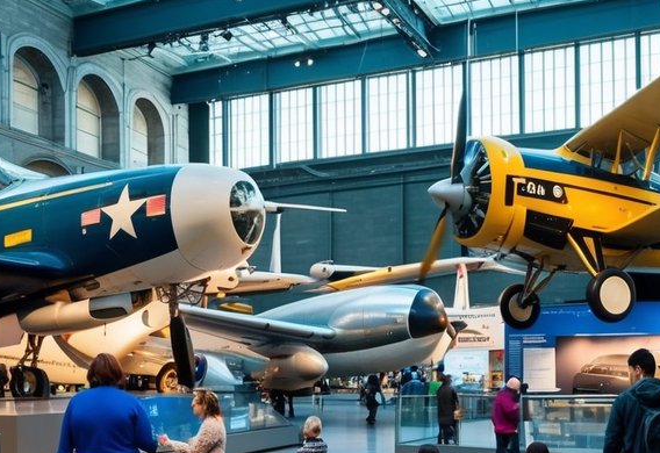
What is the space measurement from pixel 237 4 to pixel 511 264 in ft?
41.9

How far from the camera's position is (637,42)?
98.0 ft

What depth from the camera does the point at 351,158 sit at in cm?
3494

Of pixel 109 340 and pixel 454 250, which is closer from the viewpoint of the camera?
pixel 109 340

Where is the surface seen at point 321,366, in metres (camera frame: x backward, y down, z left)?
(-18.59, 3.00, 0.19)

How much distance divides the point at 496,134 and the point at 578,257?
22449mm

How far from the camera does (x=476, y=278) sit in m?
32.2

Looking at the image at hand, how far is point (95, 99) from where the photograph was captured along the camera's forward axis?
34.4m

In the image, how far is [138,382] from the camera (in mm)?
18906

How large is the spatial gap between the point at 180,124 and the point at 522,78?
582 inches

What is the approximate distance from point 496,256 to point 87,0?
972 inches

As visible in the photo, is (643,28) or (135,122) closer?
(643,28)

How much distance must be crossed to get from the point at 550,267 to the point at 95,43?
24.8 m

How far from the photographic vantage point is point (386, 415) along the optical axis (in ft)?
72.1

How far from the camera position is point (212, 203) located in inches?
385

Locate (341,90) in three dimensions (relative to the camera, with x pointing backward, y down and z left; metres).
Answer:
(-35.64, -5.56, -0.44)

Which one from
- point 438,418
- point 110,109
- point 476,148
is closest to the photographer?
point 476,148

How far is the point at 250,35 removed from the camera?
33.3 meters

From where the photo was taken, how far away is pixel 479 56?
3211cm

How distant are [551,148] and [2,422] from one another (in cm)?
2405

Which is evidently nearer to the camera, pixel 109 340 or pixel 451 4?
pixel 109 340

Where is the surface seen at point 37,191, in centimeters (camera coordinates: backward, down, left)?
(-1080, -44, 364)

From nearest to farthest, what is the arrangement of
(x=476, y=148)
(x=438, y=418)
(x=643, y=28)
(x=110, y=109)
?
(x=476, y=148) → (x=438, y=418) → (x=643, y=28) → (x=110, y=109)
